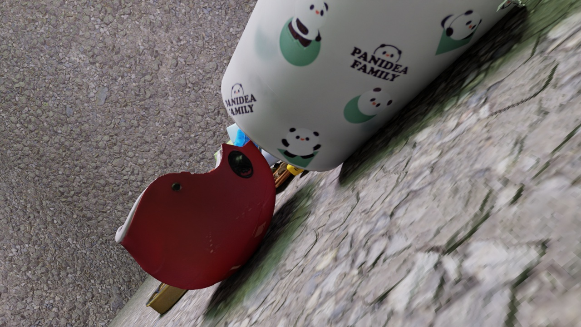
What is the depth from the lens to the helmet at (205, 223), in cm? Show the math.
Edges: (146, 272), (263, 155)
True size across the line of sight ≈ 22.5 cm
Size in pixels = √((263 - 146)² + (272 - 155)²) = 165 px
Focal length ≈ 420 px
Depth = focal length × true size / size in pixels = 420 × 22.5 / 165 = 57.3 cm
